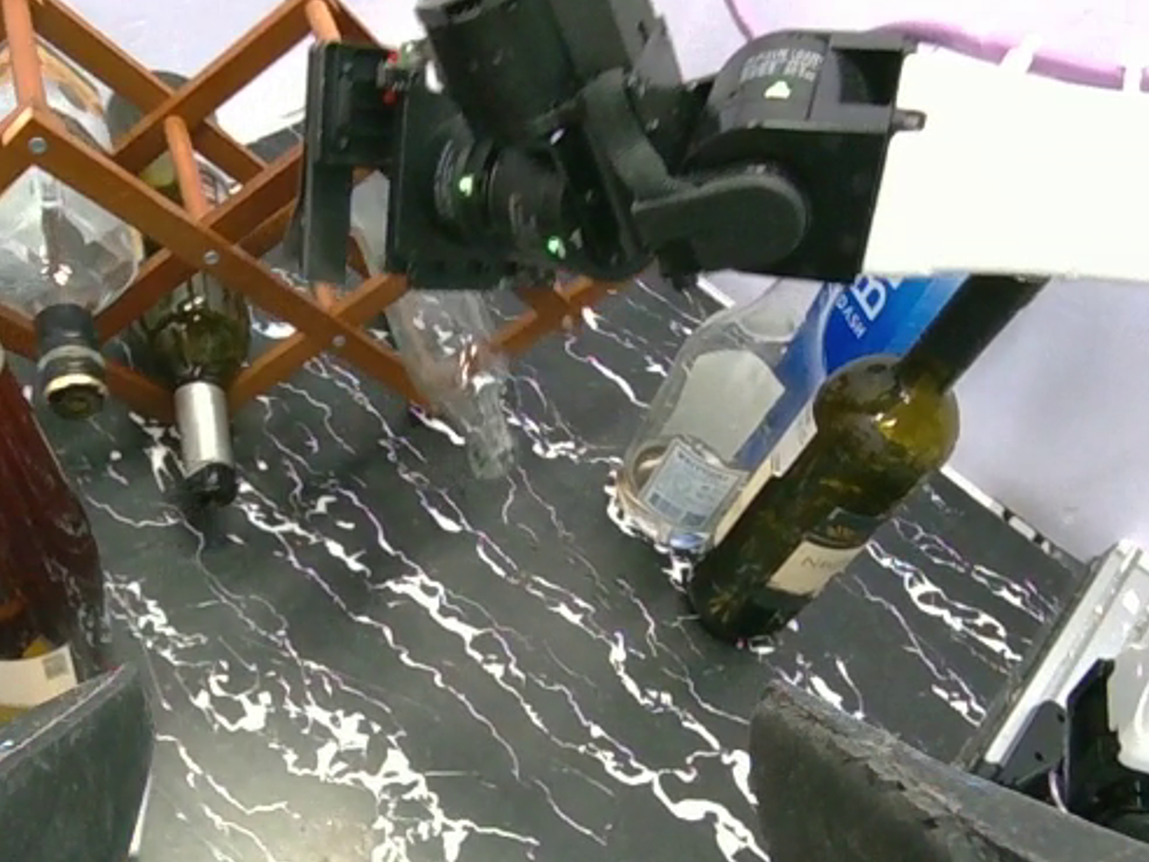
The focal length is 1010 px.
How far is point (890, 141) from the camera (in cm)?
30.0
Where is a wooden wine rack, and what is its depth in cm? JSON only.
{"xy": [218, 239], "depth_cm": 52.1}
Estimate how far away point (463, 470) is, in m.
0.682
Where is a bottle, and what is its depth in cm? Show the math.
Position in the image: (886, 407)
Edges: (816, 400), (910, 491)
Size in the image = √((910 − 816)² + (491 − 400)²) = 131 px
Real size ≈ 6.7 cm
Depth = focal length × real size / size in the image = 1010 × 6.7 / 131 = 51.7 cm
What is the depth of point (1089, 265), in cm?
30.3
